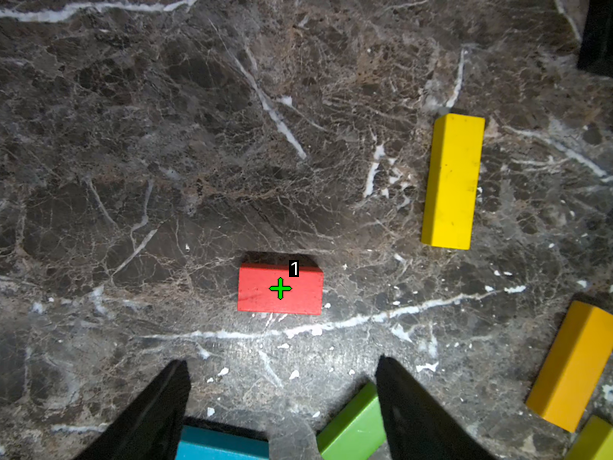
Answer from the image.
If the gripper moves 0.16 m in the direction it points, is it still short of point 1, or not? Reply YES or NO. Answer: NO
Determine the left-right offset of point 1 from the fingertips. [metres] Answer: Maybe 0.001 m to the right.
